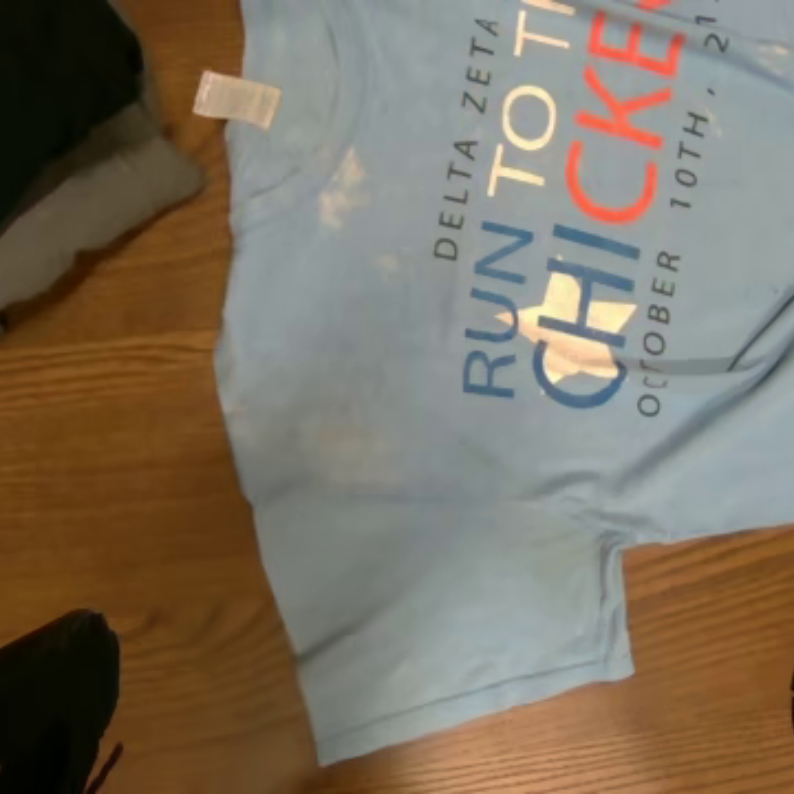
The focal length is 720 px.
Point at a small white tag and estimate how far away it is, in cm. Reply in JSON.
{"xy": [241, 100], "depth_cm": 41.4}
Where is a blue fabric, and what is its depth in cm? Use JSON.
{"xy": [702, 276], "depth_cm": 44.8}
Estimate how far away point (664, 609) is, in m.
0.452
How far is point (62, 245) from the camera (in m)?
0.359
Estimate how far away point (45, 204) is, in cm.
35.0
